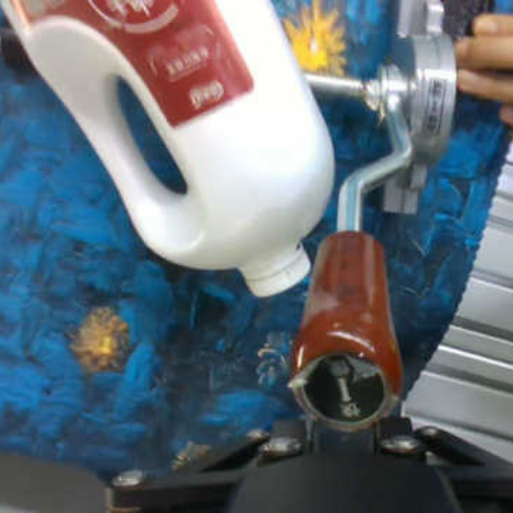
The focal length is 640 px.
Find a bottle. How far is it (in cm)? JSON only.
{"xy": [198, 52], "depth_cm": 30.0}
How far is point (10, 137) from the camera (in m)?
0.410
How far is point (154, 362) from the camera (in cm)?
46.1
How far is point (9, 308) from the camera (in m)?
0.439
